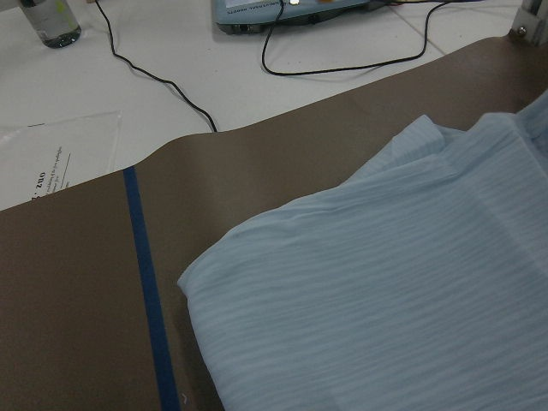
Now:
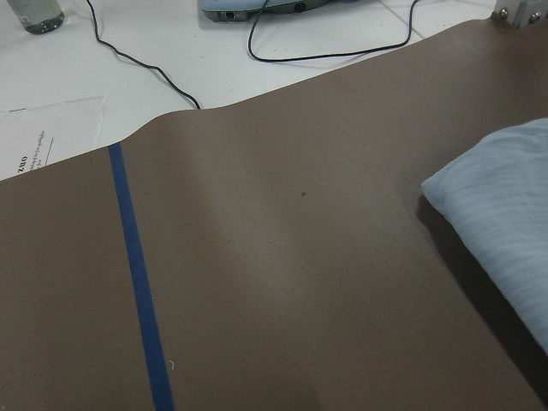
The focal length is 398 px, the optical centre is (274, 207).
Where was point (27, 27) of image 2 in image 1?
[45, 41]
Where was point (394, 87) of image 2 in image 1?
[408, 109]
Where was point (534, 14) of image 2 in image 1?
out of view
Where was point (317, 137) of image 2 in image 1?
[330, 162]
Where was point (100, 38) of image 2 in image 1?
[116, 52]
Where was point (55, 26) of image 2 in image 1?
[72, 40]
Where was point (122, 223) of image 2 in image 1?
[137, 251]
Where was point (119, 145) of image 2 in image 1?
[133, 170]
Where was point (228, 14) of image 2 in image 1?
[242, 26]
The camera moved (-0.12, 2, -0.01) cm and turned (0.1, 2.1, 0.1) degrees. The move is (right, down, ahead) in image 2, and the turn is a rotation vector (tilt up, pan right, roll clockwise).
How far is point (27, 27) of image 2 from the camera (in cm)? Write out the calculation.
In image 1: (45, 41)
Lens distortion: small
With the camera's turn undone = (45, 41) rotated by (-0.1, -2.1, -0.1) degrees = (25, 39)
Parallax in y = 39 - 27 = 12 px
Pixels from centre = 39 - 207 = -168 px
Depth = (focal length * move down - pixels from centre * move ahead) / parallax = (398 * 2 - (-168) * (-0.01)) / 12 = (796 - 1.68) / 12 = 794.32 / 12 = 66.2 cm
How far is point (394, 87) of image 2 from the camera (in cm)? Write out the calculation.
In image 1: (408, 109)
Lens distortion: small
With the camera's turn undone = (408, 109) rotated by (-0.1, -2.1, -0.1) degrees = (392, 111)
Parallax in y = 111 - 87 = 24 px
Pixels from centre = 111 - 207 = -96 px
Depth = (focal length * move down - pixels from centre * move ahead) / parallax = (398 * 2 - (-96) * (-0.01)) / 24 = (796 - 0.96) / 24 = 795.04 / 24 = 33.1 cm
